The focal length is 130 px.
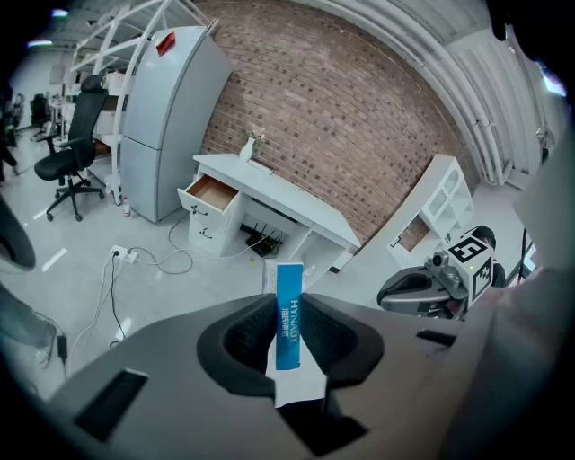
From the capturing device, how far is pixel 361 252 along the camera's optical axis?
1.727 metres

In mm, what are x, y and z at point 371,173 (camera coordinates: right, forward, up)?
(902, 1278, 617)

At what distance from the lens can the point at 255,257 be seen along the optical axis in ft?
4.750

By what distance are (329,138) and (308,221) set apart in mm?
900

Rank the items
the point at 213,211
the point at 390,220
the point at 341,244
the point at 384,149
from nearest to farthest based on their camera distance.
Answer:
1. the point at 213,211
2. the point at 341,244
3. the point at 384,149
4. the point at 390,220

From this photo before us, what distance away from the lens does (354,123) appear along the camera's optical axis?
1042 millimetres

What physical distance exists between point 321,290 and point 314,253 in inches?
20.11

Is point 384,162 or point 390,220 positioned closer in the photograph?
point 384,162

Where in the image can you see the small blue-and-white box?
(287, 315)

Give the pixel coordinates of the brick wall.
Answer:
(359, 117)

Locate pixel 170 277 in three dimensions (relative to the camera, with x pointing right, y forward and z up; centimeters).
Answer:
(-91.2, 83.7, -36.0)

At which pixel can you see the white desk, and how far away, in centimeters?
(287, 195), 101.0 centimeters

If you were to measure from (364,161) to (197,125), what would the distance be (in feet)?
5.437

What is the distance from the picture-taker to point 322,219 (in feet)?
3.263

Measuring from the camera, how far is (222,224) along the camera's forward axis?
1.009 m

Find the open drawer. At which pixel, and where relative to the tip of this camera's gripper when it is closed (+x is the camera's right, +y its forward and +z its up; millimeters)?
[213, 191], offset (-576, 837, 352)

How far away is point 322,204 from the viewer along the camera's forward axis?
1336mm

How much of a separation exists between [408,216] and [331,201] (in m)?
0.901

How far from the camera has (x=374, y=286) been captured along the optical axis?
1382 millimetres

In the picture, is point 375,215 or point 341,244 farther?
point 375,215

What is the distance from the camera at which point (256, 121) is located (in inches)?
43.02
